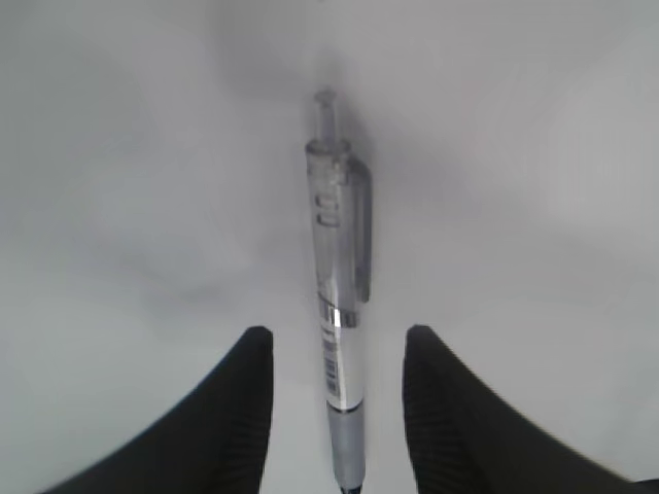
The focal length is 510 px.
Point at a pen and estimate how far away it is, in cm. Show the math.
Pixel: (340, 341)
Edges: (317, 293), (370, 288)
Apparent size = √((370 - 317)² + (293 - 288)²) = 53 px
Physical size ≈ 1.4 cm
Depth = focal length × physical size / apparent size = 510 × 1.4 / 53 = 13.5 cm
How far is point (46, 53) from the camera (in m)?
0.11
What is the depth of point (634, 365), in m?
0.17
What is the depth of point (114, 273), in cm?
13.5
